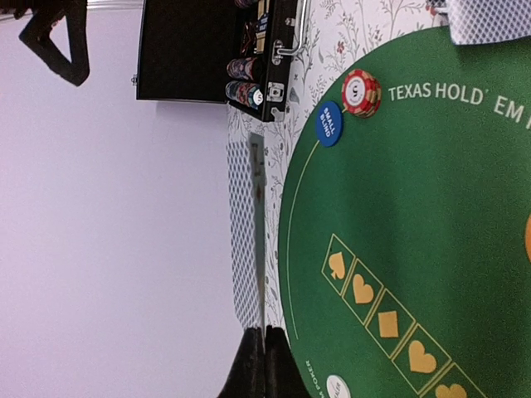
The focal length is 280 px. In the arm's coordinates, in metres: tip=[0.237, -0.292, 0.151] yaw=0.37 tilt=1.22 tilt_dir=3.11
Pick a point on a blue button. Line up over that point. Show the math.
Blue button: at (328, 122)
Spot straight below the gripper: (469, 268)
Error right in the picture ≈ -0.160 m
Error up in the picture ≈ 0.115 m
Picture right, in the arm's axes = (cos(yaw), sin(yaw)) = (cos(0.37), sin(0.37)) = (0.932, 0.362)
Picture up, in the arm's axes = (-sin(yaw), cos(yaw)) = (-0.362, 0.932)
Move = error right × picture right + error up × picture up = -0.160 × (0.932, 0.362) + 0.115 × (-0.362, 0.932) = (-0.191, 0.049) m
New position = tip + move = (0.237, -0.292) + (-0.191, 0.049) = (0.046, -0.243) m
Length of the move = √((-0.191)² + 0.049²) = 0.197 m
Lined up before the move (within 0.02 m)? 0.197 ≥ 0.02, so no
